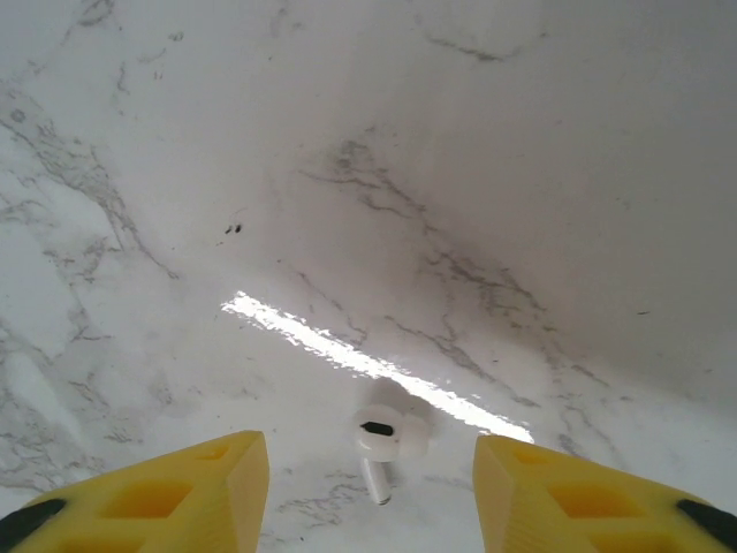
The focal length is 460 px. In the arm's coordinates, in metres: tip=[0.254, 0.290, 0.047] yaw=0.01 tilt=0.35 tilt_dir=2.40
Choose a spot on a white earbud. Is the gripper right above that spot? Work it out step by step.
White earbud: at (389, 437)
Where the gripper would land: (406, 376)
Error right in the picture ≈ -0.004 m
Error up in the picture ≈ -0.018 m
Picture right, in the arm's axes = (cos(yaw), sin(yaw)) = (cos(0.01), sin(0.01)) = (1.000, 0.010)
Picture up, in the arm's axes = (-sin(yaw), cos(yaw)) = (-0.010, 1.000)
Move = error right × picture right + error up × picture up = -0.004 × (1.000, 0.010) + (-0.018) × (-0.010, 1.000) = (-0.004, -0.018) m
Goal = tip + move = (0.254, 0.290) + (-0.004, -0.018) = (0.250, 0.272) m
Distance to move = √((-0.004)² + (-0.018)²) = 0.018 m
Lined up (within 0.02 m)? 0.018 < 0.02, so yes
